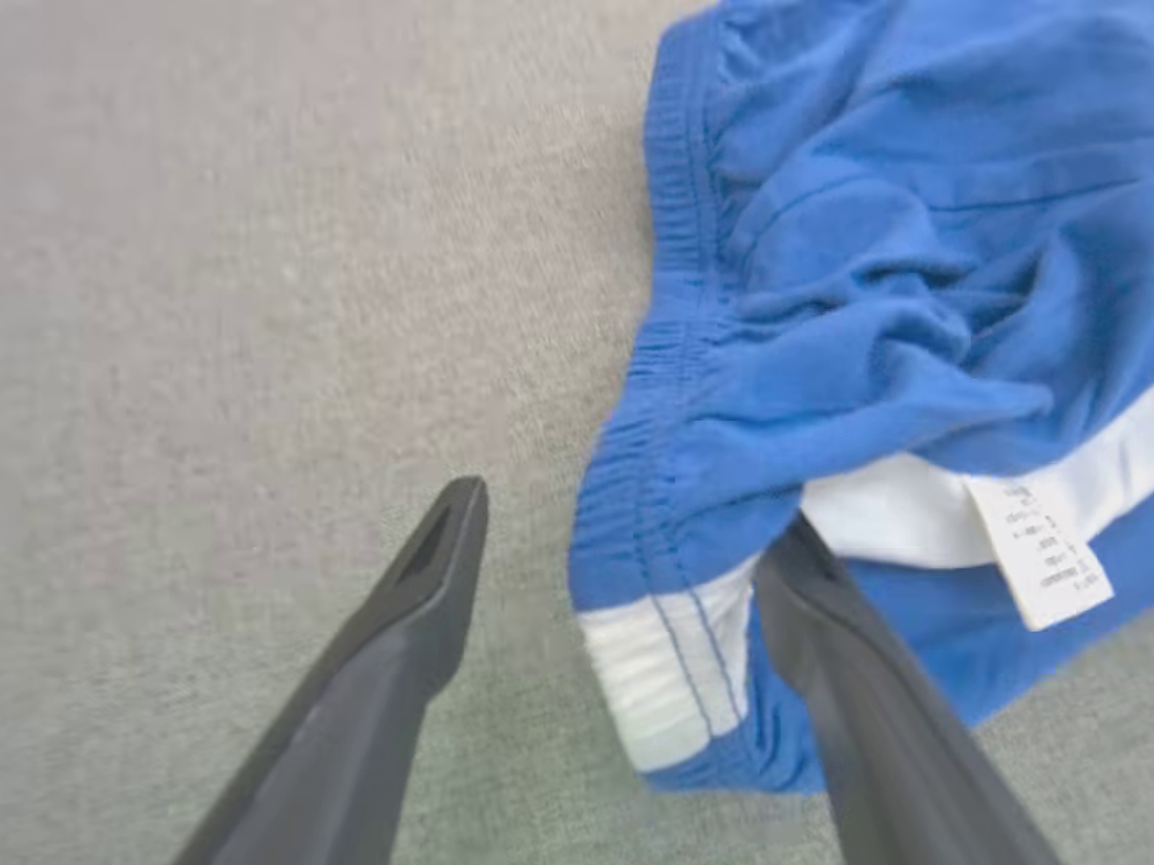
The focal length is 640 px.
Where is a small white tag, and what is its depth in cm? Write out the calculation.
Pixel: (1045, 557)
Opposite edges: (1013, 482), (1072, 616)
Apparent size = sqrt((1072 - 1013)**2 + (616 - 482)**2) = 146 px
Real size ~ 2.3 cm
Distance from the camera = focal length * real size / apparent size = 640 * 2.3 / 146 = 10.1 cm
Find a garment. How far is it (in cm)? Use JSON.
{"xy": [1045, 218], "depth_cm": 13.1}
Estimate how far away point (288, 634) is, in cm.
13.8
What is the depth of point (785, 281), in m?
0.137
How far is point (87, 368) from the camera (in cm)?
16.9
